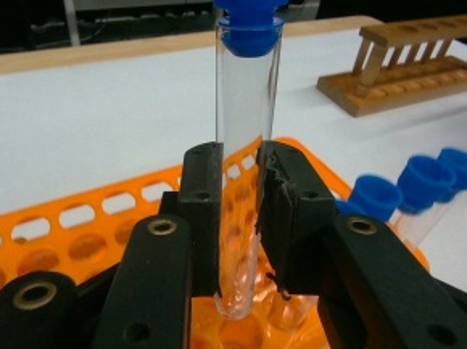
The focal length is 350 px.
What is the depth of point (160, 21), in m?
2.195
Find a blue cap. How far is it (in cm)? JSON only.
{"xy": [377, 195], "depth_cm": 12.4}
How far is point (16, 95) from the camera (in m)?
0.352
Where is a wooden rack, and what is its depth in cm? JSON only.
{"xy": [405, 73], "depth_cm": 43.0}
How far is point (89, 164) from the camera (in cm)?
28.4
